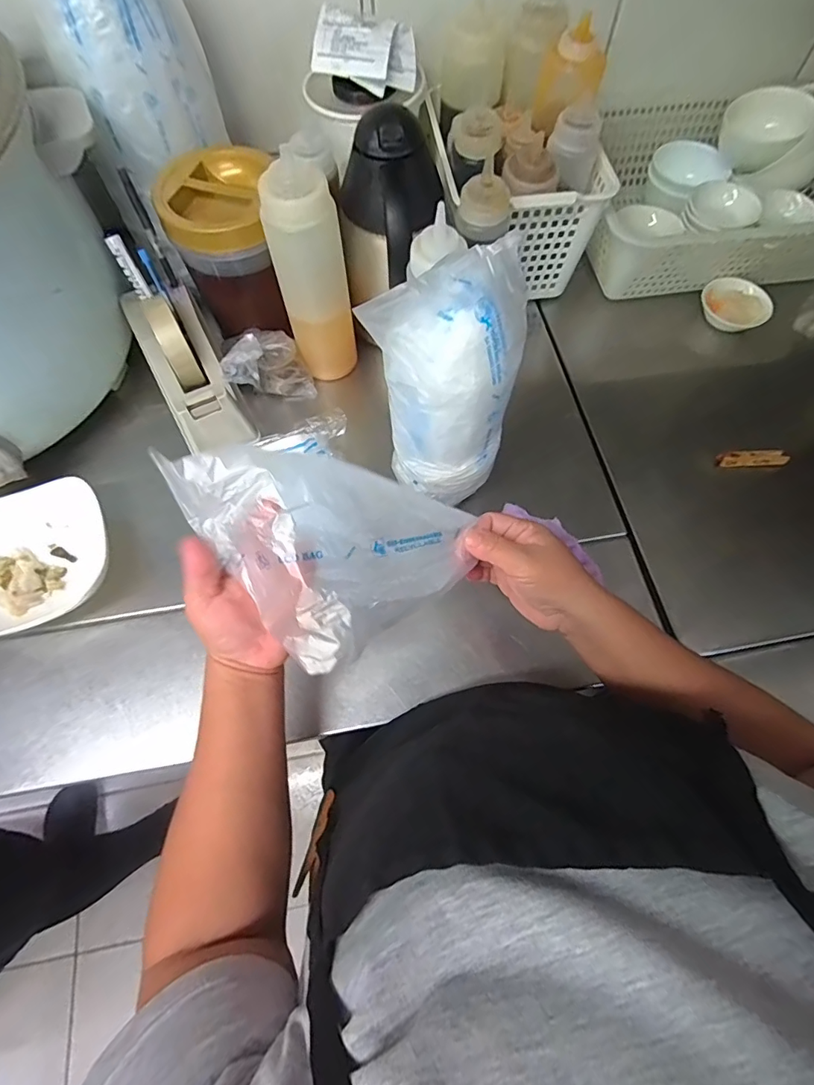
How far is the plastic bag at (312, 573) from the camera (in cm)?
32.3
